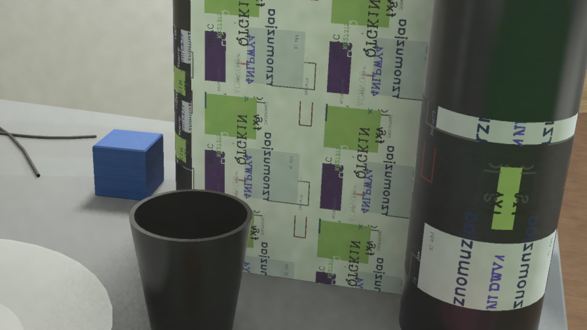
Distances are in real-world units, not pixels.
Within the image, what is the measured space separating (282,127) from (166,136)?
339mm

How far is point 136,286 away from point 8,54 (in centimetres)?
81.4

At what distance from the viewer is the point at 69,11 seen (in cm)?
115.6

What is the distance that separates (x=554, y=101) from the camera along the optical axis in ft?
1.300

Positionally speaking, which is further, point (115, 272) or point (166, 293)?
point (115, 272)

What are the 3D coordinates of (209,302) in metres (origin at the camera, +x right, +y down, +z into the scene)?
(-0.049, 0.081, 0.442)

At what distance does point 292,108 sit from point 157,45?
0.686m

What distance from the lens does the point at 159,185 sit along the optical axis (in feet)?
2.251

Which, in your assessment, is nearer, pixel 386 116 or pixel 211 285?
pixel 211 285

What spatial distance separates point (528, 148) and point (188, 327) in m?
0.220

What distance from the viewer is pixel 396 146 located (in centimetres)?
49.0

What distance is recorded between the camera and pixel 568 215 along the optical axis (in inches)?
108.97

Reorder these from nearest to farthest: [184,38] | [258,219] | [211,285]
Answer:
[211,285]
[258,219]
[184,38]

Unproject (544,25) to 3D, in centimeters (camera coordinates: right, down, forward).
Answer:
(12.6, -7.0, 37.8)

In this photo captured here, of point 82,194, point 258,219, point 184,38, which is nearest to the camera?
point 258,219

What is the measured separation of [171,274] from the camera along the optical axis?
0.429m

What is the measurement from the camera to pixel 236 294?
0.462 meters

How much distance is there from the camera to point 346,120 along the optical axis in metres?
0.491

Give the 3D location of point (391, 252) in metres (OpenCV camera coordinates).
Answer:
(0.067, 0.060, 0.517)

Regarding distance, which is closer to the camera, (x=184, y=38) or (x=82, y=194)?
(x=184, y=38)

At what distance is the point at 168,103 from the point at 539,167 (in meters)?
0.828

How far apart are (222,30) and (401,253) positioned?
0.630 ft

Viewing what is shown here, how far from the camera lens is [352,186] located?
50.6 cm
